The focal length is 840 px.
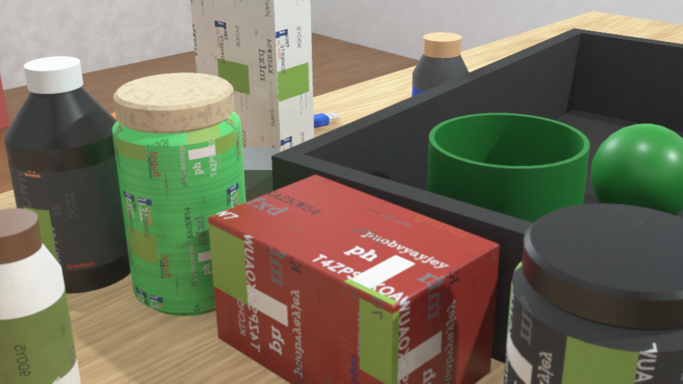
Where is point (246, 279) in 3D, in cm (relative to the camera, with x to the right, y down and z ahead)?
(-4.6, 4.3, 40.8)

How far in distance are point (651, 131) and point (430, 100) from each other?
0.478 ft

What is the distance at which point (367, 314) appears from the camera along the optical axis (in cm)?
35.0

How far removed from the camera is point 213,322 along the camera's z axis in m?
0.461

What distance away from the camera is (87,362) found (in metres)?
0.429

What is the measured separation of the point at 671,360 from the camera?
0.922 ft

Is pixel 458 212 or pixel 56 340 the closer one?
pixel 56 340

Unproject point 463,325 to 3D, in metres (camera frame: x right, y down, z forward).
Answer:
(0.056, 0.061, 0.383)

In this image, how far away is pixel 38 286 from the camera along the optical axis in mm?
370

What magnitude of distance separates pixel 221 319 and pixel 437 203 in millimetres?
128

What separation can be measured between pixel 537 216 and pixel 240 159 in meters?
0.165

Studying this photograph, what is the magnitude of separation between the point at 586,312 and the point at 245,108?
40.2cm

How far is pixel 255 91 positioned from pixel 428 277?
12.08 inches

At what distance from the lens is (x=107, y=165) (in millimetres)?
476

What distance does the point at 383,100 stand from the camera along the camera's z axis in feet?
2.693

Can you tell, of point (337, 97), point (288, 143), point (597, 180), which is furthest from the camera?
point (337, 97)

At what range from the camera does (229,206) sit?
450mm

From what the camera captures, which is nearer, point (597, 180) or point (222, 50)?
point (597, 180)

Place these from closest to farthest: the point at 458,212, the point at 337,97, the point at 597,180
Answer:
the point at 458,212 → the point at 597,180 → the point at 337,97

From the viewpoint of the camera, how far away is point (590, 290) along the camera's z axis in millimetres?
281

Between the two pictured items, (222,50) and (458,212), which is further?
(222,50)

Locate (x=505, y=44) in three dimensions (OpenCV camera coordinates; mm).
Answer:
(199, -179, 1015)

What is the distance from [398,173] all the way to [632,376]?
30.3cm
